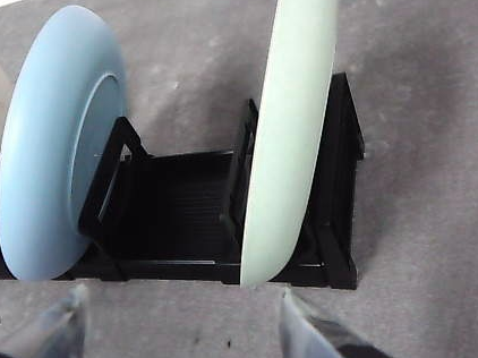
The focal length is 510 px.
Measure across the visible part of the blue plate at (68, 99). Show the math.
Actual size ≈ 17.8 cm
Edge pixels: (20, 277), (94, 13)
Size in the image = sqrt((94 - 20)^2 + (277 - 13)^2) = 274 px
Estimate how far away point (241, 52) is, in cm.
51.0
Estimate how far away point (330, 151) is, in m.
0.297
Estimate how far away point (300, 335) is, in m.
0.112
